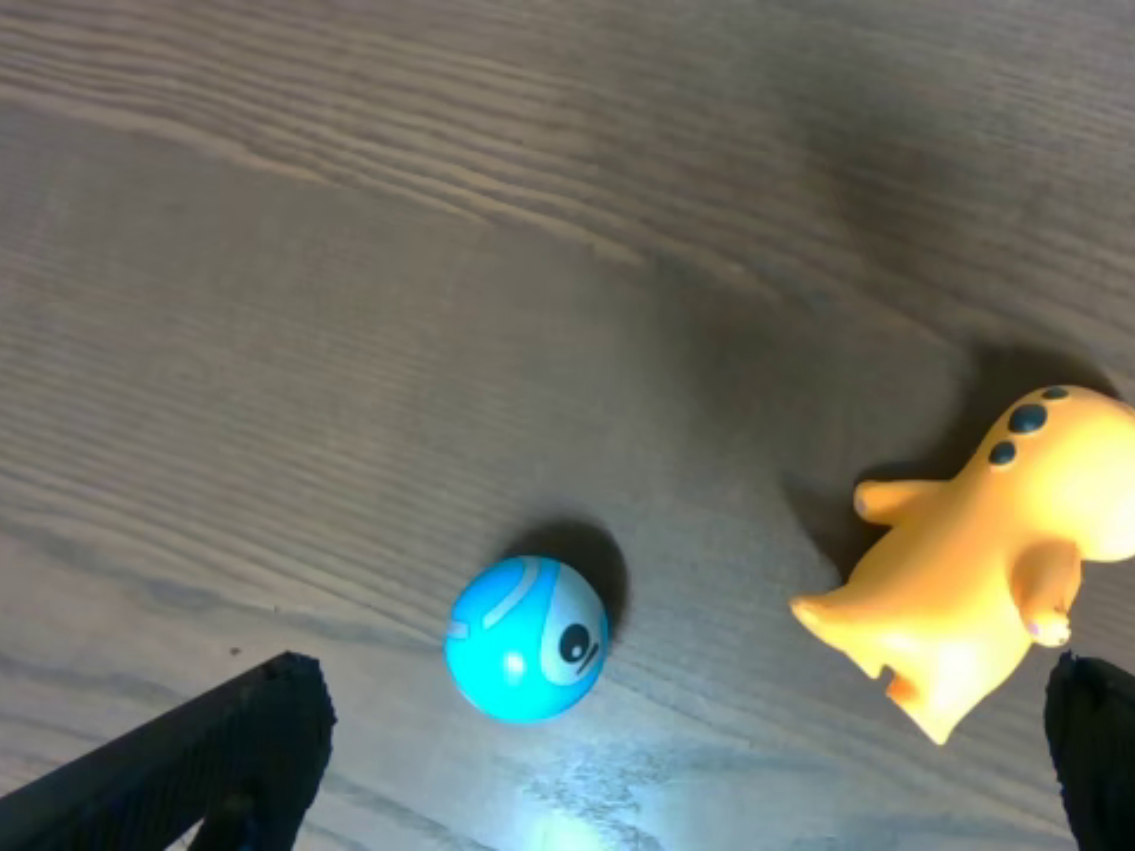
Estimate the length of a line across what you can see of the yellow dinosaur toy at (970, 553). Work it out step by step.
True size ≈ 12.9 cm
Edges: (866, 671), (1110, 397)
Size in pixels = √((1110 - 866)² + (671 - 397)²) = 367 px
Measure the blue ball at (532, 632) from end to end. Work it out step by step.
True size ≈ 5.6 cm
Edges: (468, 697), (585, 580)
Size in pixels = √((585 - 468)² + (697 - 580)²) = 165 px
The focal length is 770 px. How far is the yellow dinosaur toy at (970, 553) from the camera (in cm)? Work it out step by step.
Distance = focal length × true size / size in pixels = 770 × 12.9 / 367 = 27.1 cm
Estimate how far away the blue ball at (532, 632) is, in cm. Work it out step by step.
Distance = focal length × true size / size in pixels = 770 × 5.6 / 165 = 26.1 cm
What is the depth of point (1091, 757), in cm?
8.6
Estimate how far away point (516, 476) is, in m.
0.329
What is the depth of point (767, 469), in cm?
32.5
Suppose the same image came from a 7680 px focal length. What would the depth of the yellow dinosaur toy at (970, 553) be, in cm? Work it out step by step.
Distance = focal length × true size / size in pixels = 7680 × 12.9 / 367 = 270.0 cm
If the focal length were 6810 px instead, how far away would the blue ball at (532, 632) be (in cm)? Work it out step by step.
Distance = focal length × true size / size in pixels = 6810 × 5.6 / 165 = 231.1 cm
